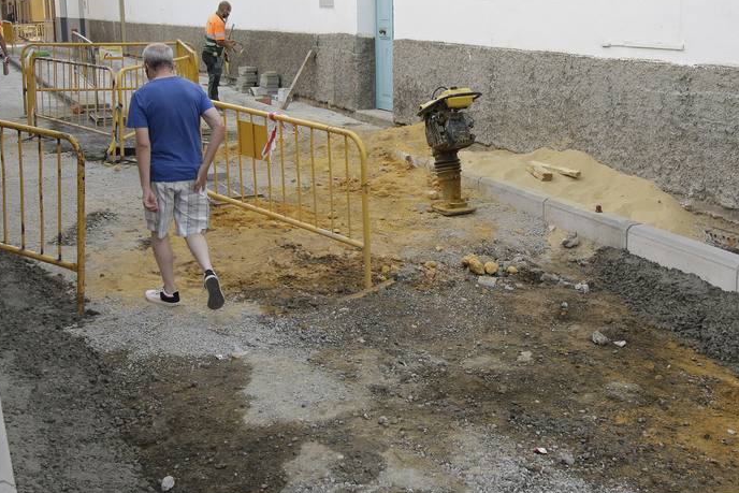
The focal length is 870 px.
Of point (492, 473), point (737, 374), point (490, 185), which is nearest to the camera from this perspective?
point (492, 473)

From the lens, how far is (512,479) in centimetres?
401

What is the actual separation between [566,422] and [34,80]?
1011 centimetres

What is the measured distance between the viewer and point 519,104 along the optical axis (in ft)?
31.5

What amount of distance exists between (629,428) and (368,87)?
10031mm

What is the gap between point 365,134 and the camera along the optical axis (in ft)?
40.2

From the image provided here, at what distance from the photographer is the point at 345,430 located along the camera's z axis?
14.7 ft

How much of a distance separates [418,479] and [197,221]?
268cm

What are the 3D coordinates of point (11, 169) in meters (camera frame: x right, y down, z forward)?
(-4.12, -0.92, 10.37)

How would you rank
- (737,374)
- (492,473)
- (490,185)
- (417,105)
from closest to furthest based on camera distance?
(492,473)
(737,374)
(490,185)
(417,105)

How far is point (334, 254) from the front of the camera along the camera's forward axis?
727cm

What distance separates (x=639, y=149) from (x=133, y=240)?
454 centimetres

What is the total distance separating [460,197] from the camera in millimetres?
8357

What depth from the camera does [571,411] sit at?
466 centimetres

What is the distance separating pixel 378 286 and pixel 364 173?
88 centimetres

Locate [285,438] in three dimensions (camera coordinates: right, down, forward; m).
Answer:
(-0.40, 0.92, 4.39)

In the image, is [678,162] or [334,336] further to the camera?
[678,162]

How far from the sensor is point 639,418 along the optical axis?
4598mm

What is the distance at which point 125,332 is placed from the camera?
5.71 metres

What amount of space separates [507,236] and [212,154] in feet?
9.53

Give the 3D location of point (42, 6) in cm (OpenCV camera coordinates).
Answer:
(-2182, -1611, 5893)

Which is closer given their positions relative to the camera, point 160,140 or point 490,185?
point 160,140

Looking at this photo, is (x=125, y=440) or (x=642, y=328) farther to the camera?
(x=642, y=328)
